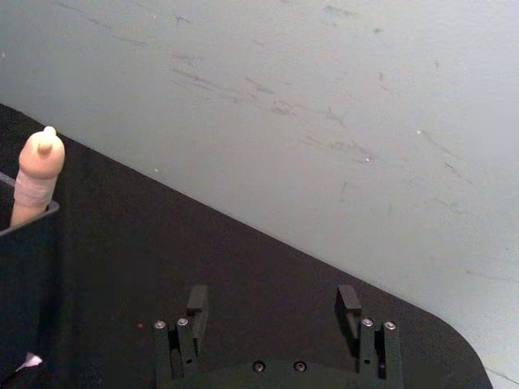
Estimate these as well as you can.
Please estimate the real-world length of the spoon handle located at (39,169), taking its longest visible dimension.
I'd put the spoon handle located at (39,169) at 4.6 centimeters.
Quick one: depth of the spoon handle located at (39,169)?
Its depth is about 14.1 centimeters.
